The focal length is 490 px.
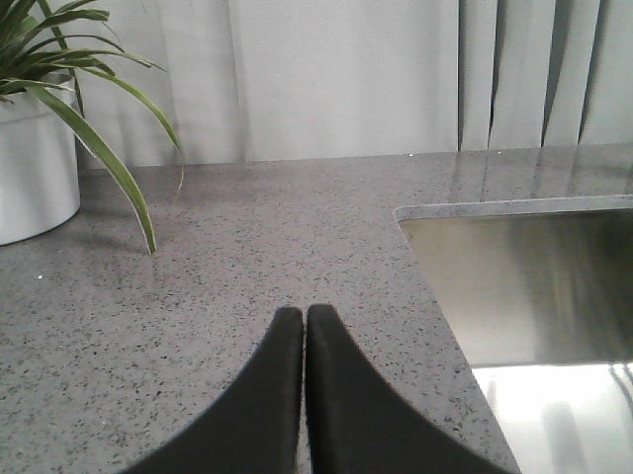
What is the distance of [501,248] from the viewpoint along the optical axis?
48.0 centimetres

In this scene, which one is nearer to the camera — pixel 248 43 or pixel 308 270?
pixel 308 270

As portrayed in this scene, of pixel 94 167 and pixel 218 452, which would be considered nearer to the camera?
pixel 218 452

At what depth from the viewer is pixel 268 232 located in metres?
0.450

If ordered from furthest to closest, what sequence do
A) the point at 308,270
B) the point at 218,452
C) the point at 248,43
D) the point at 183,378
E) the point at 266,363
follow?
1. the point at 248,43
2. the point at 308,270
3. the point at 183,378
4. the point at 266,363
5. the point at 218,452

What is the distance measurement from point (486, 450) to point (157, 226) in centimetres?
35.0

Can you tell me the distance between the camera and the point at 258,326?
0.317 meters

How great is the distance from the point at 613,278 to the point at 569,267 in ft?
0.190

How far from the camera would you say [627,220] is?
49.7 cm

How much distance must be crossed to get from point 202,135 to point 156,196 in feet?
0.416

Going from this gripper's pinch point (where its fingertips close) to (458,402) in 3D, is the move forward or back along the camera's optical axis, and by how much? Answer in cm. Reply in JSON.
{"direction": "forward", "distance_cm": 13.2}

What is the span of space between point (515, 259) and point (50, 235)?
1.473ft

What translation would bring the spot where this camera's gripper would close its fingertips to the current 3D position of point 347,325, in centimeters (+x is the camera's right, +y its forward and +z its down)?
(2.9, 19.4, 4.1)

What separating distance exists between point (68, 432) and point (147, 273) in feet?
0.519

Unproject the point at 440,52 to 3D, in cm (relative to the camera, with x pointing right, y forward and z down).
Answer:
(17.1, 60.5, -20.3)

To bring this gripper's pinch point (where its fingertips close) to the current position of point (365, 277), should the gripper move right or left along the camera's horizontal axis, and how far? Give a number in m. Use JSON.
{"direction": "right", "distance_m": 0.047}

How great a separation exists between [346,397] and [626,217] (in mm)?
533

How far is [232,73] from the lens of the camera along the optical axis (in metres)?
0.611

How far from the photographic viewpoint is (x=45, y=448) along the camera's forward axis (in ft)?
0.777

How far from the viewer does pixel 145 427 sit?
0.246 metres

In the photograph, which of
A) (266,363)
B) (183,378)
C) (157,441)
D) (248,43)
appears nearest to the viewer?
(266,363)

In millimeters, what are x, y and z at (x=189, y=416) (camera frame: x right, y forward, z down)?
(-58, 250, 102)

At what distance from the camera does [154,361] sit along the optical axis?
29.0 cm

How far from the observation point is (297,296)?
1.142 feet

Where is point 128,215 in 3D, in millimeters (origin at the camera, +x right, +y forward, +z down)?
(-179, 503, 0)

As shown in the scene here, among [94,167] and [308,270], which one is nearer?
[308,270]

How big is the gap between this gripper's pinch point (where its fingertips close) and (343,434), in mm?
55
